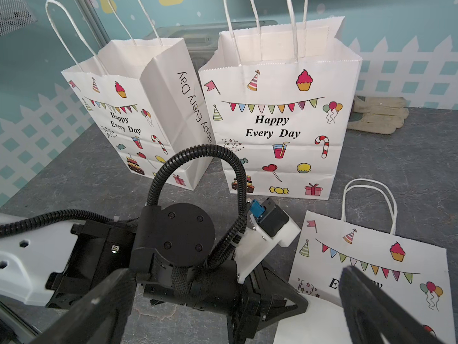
Left of the end effector or right of it, where's the bag located at (x=278, y=97)? Format: JSON
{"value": "right"}
If the hand keeps moving straight where it points, how far until the fingertips are level with the bag located at (x=278, y=97) (centimeters)? Format: JSON
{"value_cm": 25.2}
